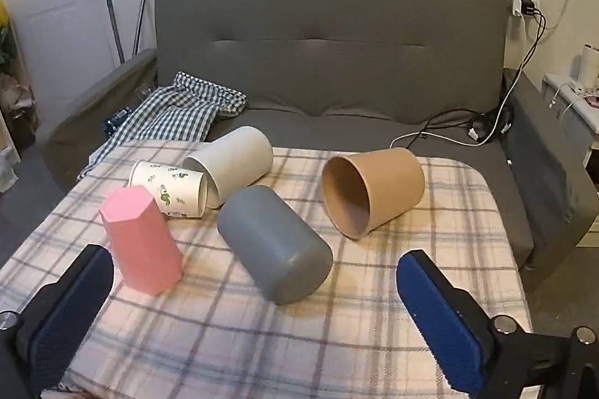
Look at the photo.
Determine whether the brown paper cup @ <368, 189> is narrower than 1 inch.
No.

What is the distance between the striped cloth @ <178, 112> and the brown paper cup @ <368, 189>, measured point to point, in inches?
29.9

